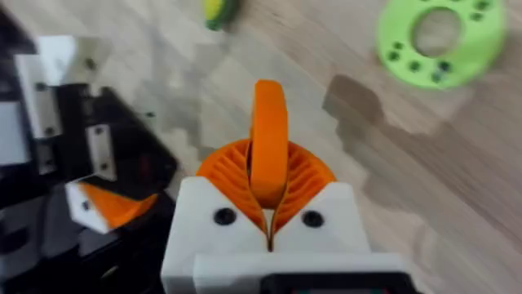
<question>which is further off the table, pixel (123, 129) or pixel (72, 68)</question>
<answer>pixel (72, 68)</answer>
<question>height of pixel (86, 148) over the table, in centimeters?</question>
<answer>about 15.7 cm</answer>
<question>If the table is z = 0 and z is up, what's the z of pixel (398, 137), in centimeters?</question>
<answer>about 0.0 cm</answer>
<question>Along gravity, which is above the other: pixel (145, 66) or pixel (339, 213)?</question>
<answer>pixel (339, 213)</answer>
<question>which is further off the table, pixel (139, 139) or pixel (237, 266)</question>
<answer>pixel (237, 266)</answer>
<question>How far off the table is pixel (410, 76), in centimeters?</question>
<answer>about 2.0 cm</answer>
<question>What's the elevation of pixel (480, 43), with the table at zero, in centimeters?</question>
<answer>about 2.0 cm</answer>
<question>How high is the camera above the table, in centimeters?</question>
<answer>about 31.1 cm</answer>
